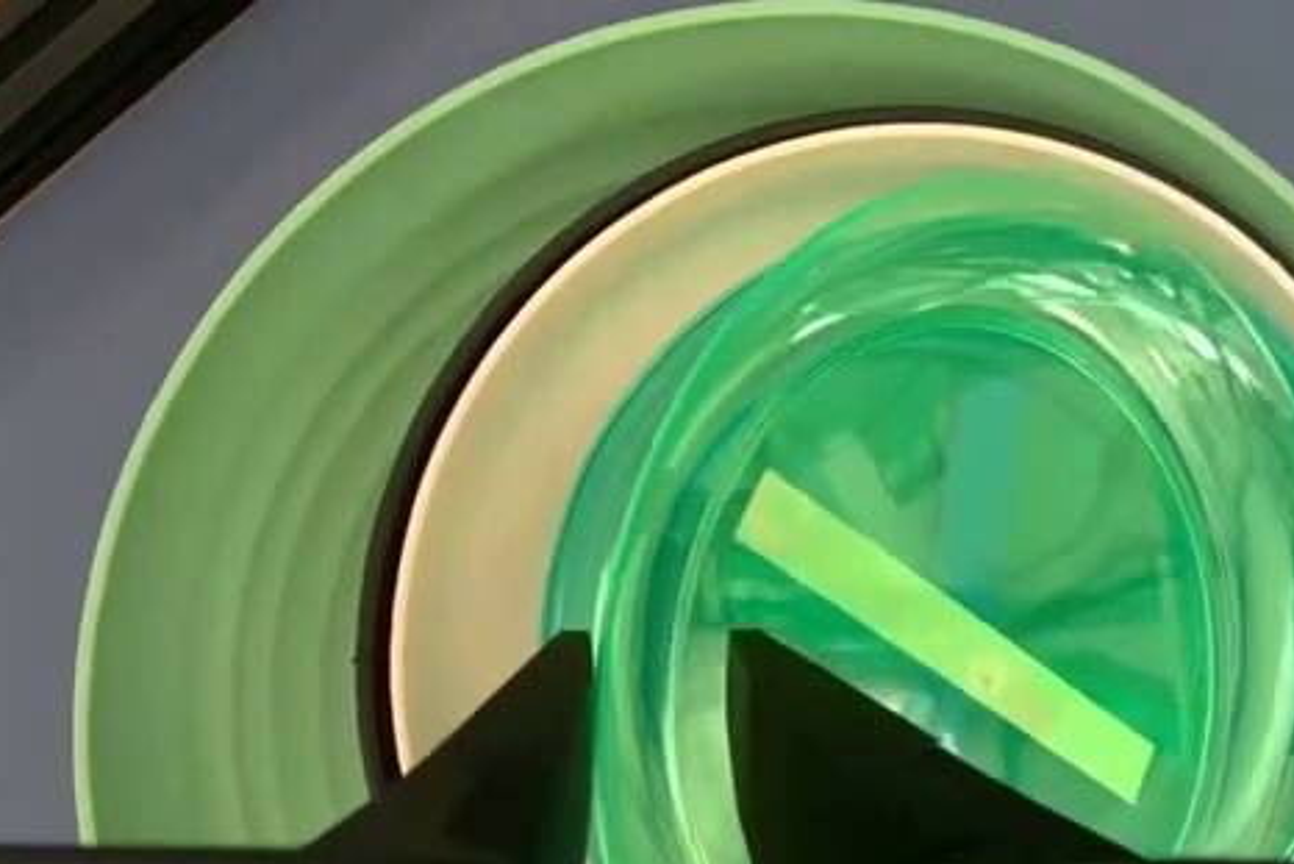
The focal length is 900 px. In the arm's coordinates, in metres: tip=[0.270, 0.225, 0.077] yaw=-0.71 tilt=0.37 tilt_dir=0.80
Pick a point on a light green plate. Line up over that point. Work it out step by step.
Light green plate: pixel (215, 668)
Spot straight below the gripper: (622, 620)
Error right in the picture ≈ -0.076 m
Error up in the picture ≈ -0.010 m
Picture right, in the arm's axes = (cos(yaw), sin(yaw)) = (cos(-0.71), sin(-0.71)) = (0.758, -0.652)
Picture up, in the arm's axes = (-sin(yaw), cos(yaw)) = (0.652, 0.758)
Move = error right × picture right + error up × picture up = -0.076 × (0.758, -0.652) + (-0.010) × (0.652, 0.758) = (-0.064, 0.042) m
New position = tip + move = (0.270, 0.225) + (-0.064, 0.042) = (0.206, 0.267) m
Distance to move = √((-0.064)² + 0.042²) = 0.077 m
Lined up before moving (within 0.02 m)? 0.077 ≥ 0.02, so no
